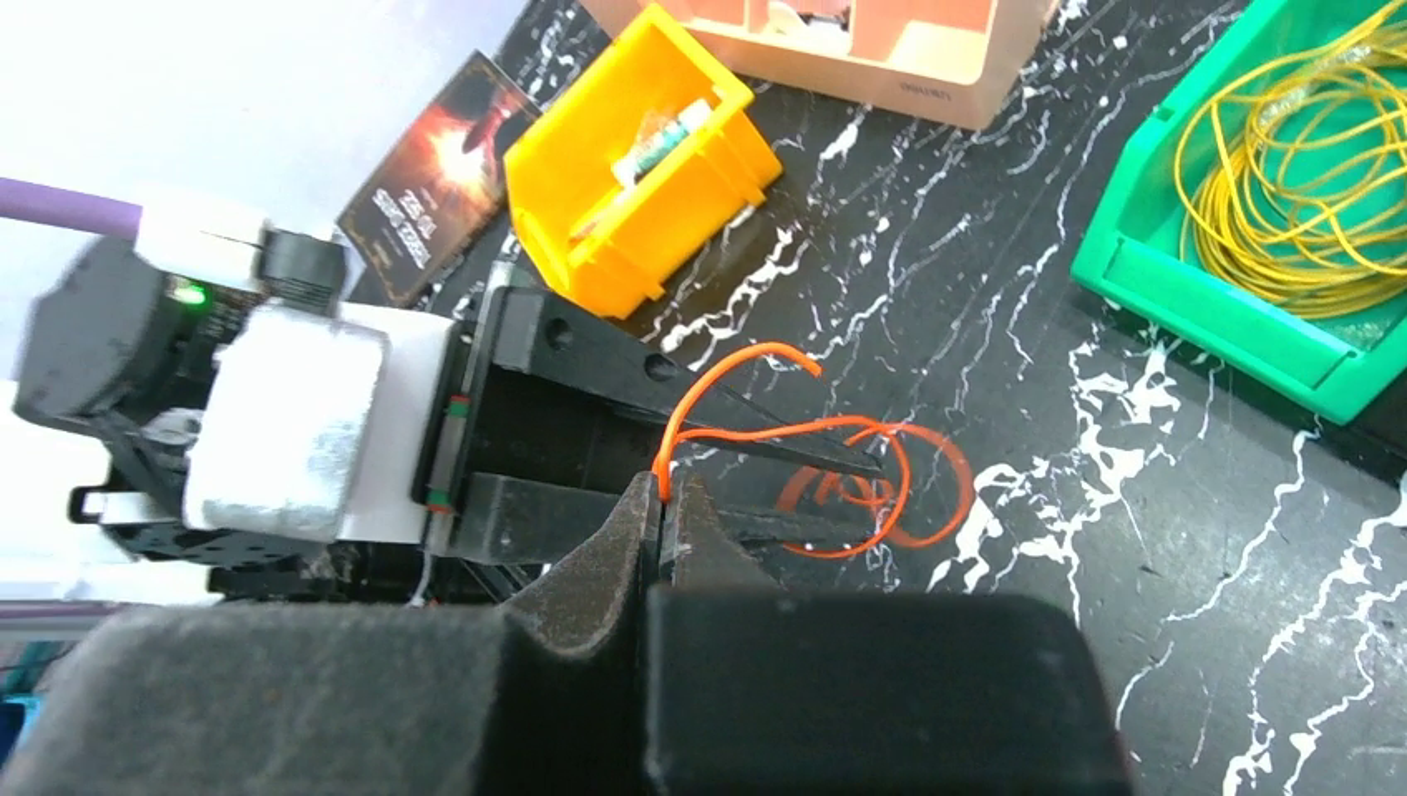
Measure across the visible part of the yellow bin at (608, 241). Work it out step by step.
True span ≈ 13.2 cm
Edge pixels: (559, 100), (704, 241)
Span in pixels = √((704 − 559)² + (241 − 100)²) = 202 px
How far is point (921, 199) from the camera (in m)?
0.41
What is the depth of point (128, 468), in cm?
24.2
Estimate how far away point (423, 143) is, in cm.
64.0
